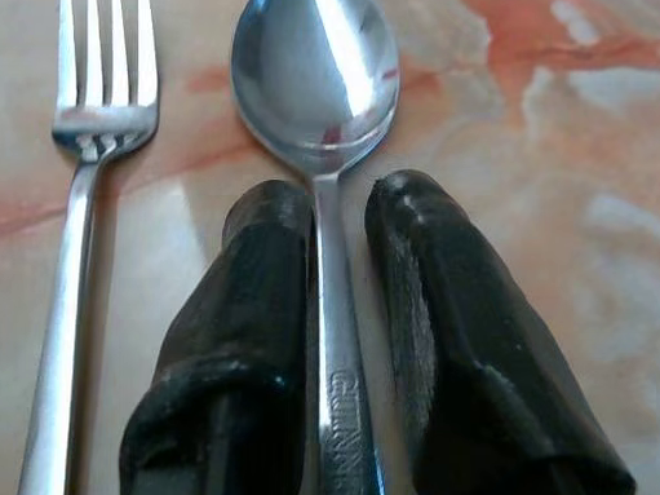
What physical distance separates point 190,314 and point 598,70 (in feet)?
0.460

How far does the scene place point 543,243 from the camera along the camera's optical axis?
111 mm

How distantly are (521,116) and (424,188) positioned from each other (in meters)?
0.064

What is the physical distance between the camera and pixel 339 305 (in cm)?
8.8

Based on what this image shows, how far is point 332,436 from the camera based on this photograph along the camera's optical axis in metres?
0.075

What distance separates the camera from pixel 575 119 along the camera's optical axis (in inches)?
5.37

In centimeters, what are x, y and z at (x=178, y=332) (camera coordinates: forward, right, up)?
(6.2, -1.8, -1.0)

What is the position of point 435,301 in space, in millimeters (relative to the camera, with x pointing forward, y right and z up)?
(64, 13, -7)

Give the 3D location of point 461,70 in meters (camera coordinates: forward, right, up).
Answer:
(0.143, 0.036, 0.049)

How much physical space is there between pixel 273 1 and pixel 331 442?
9.8 cm

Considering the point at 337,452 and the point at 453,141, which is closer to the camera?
the point at 337,452

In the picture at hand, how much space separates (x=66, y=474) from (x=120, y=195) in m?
0.055

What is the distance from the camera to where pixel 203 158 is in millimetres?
113

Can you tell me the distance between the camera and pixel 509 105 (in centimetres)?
13.7

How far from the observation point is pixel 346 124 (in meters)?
0.117

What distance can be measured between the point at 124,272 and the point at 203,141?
0.118ft

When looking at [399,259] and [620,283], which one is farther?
[620,283]

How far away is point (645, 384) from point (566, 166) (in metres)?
0.055

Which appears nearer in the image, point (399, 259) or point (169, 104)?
point (399, 259)

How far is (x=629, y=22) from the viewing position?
0.534 ft

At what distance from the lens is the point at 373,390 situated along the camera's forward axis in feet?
0.286
